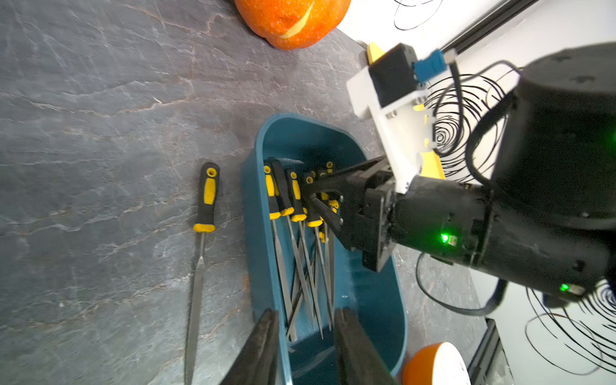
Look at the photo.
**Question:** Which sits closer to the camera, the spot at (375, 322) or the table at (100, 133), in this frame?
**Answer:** It looks like the table at (100, 133) is nearer.

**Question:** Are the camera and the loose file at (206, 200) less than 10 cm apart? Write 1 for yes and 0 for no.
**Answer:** 0

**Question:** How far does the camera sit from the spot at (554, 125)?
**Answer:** About 8.4 cm.

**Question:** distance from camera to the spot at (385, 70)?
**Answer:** Its depth is about 14.7 cm.

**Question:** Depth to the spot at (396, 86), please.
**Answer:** The spot at (396, 86) sits about 14.6 cm away.

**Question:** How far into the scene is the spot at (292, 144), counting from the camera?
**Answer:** 25.2 cm, roughly.

